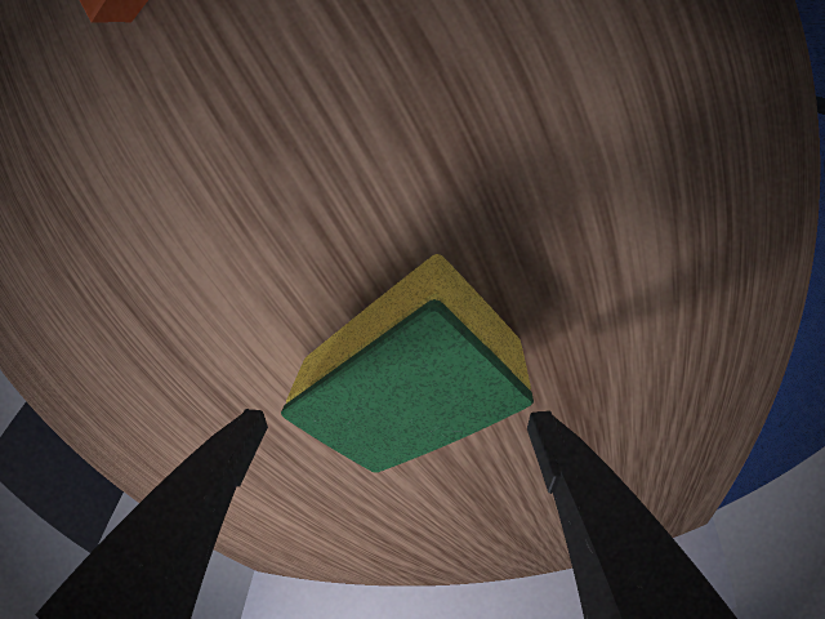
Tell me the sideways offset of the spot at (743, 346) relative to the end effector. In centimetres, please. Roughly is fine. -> For the spot at (743, 346): 21 centimetres to the right.
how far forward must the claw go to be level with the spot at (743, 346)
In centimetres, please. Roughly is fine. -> Roughly 3 centimetres.
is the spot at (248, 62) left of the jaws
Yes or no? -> Yes
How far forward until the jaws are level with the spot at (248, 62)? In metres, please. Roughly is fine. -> Close to 0.02 metres.
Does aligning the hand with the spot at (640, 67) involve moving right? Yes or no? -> Yes
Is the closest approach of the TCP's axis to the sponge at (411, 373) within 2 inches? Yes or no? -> Yes
